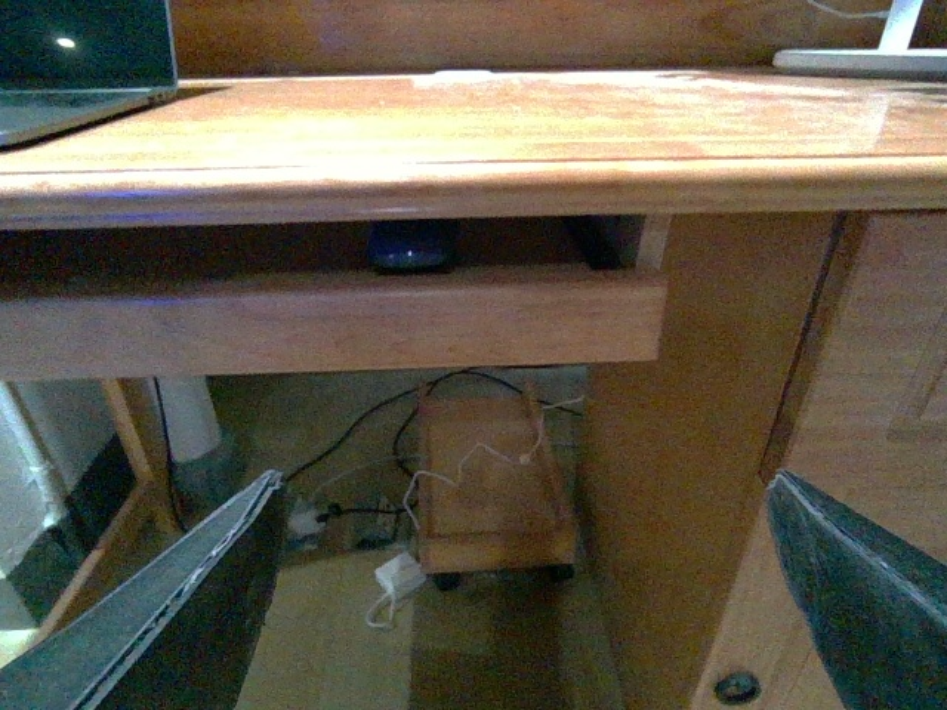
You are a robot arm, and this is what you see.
The mouse at pixel (410, 249) is how far from the camera?
(1) 31.5 cm
(2) 21.9 cm
(3) 45.3 cm
-> 1
Relative to where the hand is now, is the mouse at pixel (410, 249) left or right?
(1) left
(2) right
-> 1
